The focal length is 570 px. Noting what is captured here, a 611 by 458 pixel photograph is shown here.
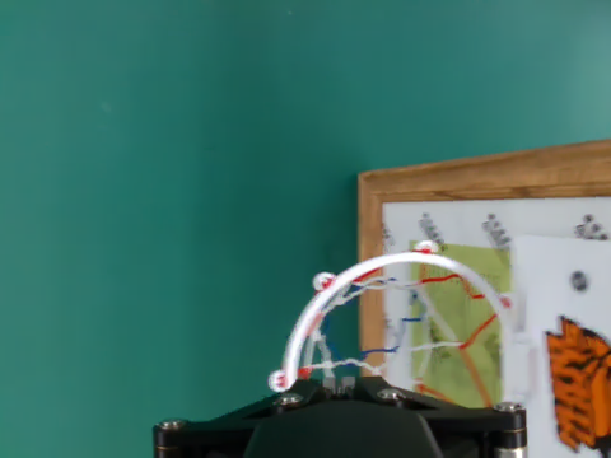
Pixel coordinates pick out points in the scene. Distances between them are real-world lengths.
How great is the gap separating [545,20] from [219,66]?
0.317 meters

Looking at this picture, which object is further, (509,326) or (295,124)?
(295,124)

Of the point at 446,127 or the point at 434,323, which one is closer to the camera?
the point at 434,323

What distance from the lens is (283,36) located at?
21.72 inches

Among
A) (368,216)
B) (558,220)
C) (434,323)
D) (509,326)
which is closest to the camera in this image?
(558,220)

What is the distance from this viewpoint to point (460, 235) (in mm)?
422

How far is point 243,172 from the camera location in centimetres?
55.8

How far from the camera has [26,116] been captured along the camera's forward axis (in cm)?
55.7

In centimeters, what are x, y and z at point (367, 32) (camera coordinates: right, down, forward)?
(5.9, -18.8, 55.1)

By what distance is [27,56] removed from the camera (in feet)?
1.820

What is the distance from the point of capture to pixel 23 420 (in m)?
0.570

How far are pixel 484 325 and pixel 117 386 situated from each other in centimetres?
37.0

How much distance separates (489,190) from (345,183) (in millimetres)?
194

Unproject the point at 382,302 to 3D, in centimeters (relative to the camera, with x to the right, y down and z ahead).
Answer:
(7.3, 7.0, 54.1)

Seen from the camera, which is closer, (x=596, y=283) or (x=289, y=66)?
(x=596, y=283)

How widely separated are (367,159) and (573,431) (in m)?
0.312

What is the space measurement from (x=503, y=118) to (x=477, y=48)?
72 mm

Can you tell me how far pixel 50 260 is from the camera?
1.846 ft

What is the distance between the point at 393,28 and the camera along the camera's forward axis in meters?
0.550

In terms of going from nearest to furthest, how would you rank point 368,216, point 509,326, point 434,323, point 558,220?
point 558,220 < point 509,326 < point 434,323 < point 368,216

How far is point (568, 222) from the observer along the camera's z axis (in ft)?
1.059

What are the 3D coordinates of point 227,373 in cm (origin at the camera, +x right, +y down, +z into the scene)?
(-7.6, 14.1, 56.7)

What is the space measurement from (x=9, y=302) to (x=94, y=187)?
0.443ft
